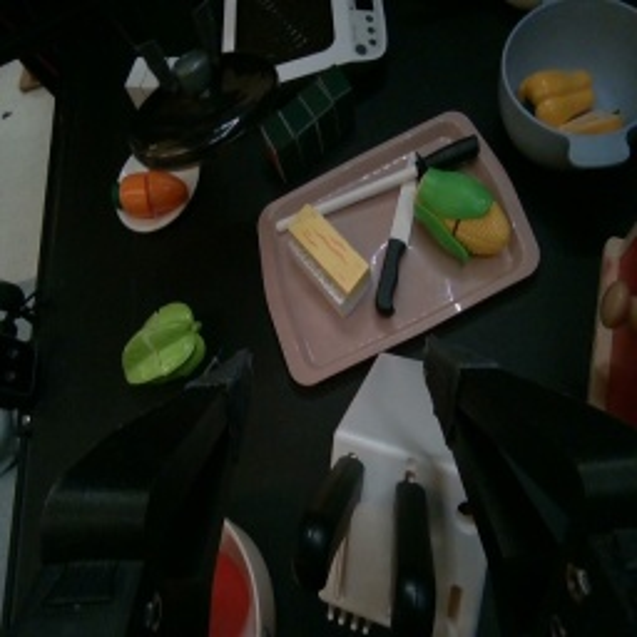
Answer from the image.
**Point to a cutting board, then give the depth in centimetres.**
(x=399, y=237), 33.8 cm

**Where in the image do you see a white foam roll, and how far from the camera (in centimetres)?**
No white foam roll in view, so I can't say.

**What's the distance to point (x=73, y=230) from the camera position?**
~44.4 cm

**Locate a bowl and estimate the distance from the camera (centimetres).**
(x=573, y=75), 34.0 cm

